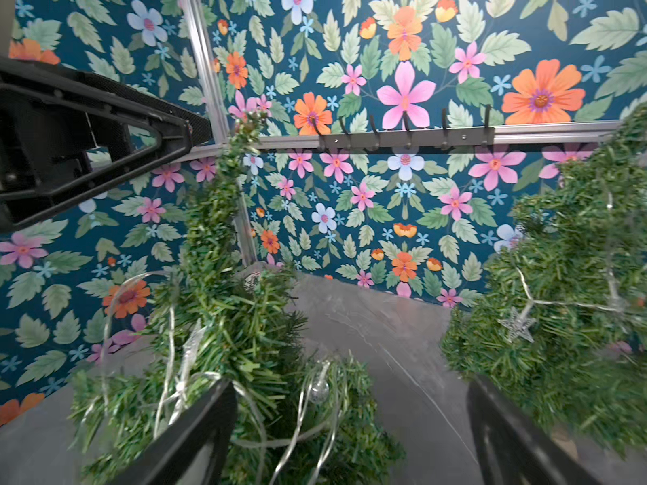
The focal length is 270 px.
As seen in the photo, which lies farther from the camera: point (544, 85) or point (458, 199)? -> point (458, 199)
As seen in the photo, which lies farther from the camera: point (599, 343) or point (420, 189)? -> point (420, 189)
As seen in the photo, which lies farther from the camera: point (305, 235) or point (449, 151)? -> point (305, 235)
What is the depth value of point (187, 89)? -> 81.2 cm
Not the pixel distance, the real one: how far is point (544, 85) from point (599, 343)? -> 41.5 cm
